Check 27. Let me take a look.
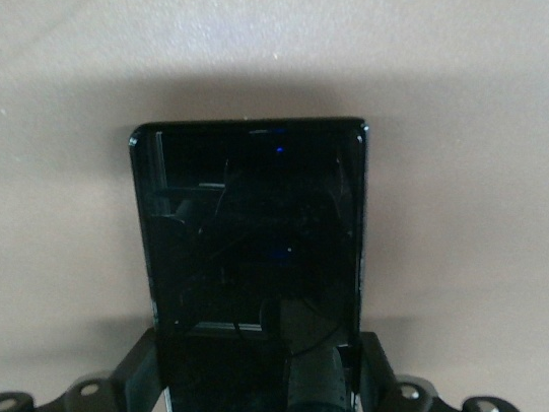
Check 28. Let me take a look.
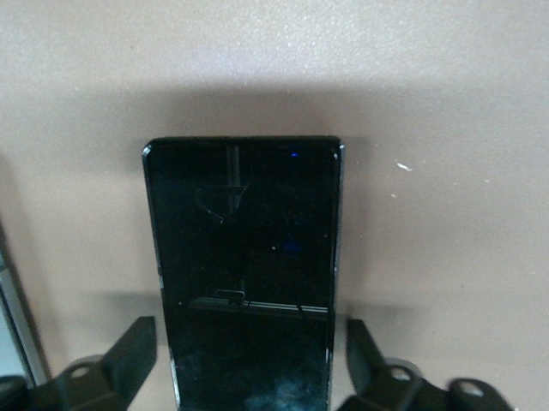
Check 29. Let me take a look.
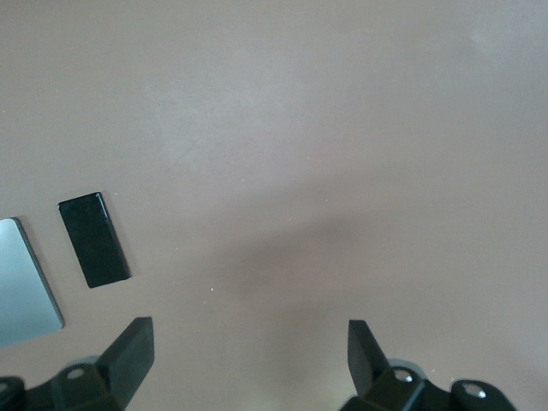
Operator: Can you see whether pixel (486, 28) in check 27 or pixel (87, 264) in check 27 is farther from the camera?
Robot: Pixel (87, 264) in check 27, I'd say.
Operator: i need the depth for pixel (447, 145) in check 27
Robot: It's about 12.7 cm away.
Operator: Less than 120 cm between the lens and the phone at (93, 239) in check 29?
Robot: yes
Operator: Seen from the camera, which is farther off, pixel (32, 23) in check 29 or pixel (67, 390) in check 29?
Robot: Pixel (32, 23) in check 29, it's more distant.
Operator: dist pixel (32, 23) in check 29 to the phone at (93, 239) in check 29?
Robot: Just about 34.5 cm.
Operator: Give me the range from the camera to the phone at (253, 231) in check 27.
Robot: I'd estimate 12.2 cm.
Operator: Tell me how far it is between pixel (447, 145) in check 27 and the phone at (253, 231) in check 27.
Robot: Close to 7.0 cm.
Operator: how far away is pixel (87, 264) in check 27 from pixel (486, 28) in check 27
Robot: About 15.0 cm, straight-line.
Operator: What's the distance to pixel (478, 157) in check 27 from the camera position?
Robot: Roughly 12.8 cm from the viewpoint.
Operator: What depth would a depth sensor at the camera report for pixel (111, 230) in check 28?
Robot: Approximately 13.7 cm.
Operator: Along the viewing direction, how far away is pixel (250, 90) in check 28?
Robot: About 11.5 cm from the camera.
